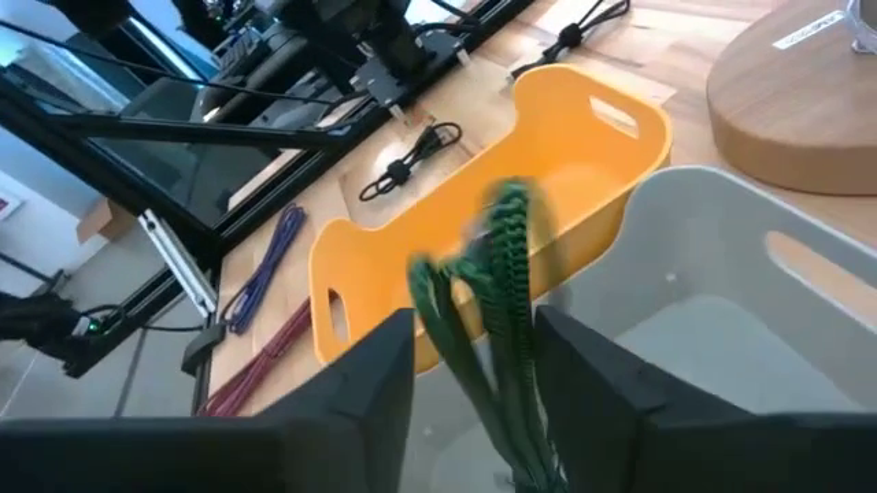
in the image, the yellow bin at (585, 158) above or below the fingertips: above
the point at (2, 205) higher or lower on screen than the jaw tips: higher
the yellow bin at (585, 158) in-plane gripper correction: 3.6 in right, 0.3 in up
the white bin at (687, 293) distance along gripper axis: 3.8 in
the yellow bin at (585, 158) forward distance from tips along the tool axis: 8.1 in
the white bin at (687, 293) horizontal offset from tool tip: 4.4 in right
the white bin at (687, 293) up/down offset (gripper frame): 1.5 in down
